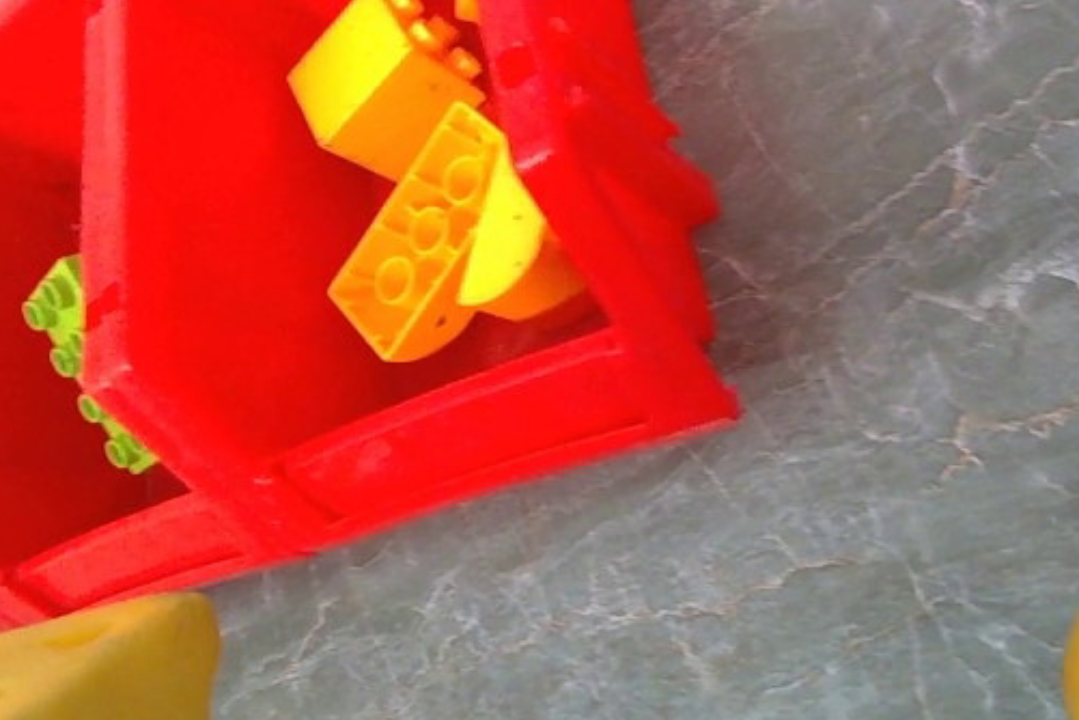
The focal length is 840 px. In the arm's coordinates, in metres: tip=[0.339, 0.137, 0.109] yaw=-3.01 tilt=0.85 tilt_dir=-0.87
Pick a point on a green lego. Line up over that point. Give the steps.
Green lego: pixel (52, 311)
Spot straight below the gripper: (883, 585)
Offset right in the image ~ -0.221 m
Offset up in the image ~ 0.073 m
Image right, in the arm's axes = (cos(yaw), sin(yaw)) = (cos(-3.01), sin(-3.01)) = (-0.991, -0.131)
Image up, in the arm's axes = (-sin(yaw), cos(yaw)) = (0.131, -0.991)
Move = offset right * image right + offset up * image up = -0.221 * (-0.991, -0.131) + 0.073 * (0.131, -0.991) = (0.229, -0.043) m
New position = tip + move = (0.339, 0.137) + (0.229, -0.043) = (0.568, 0.094) m
Length of the move = sqrt(0.229**2 + (-0.043)**2) = 0.233 m
Lined up before the move (within 0.02 m)? 0.233 >= 0.02, so no
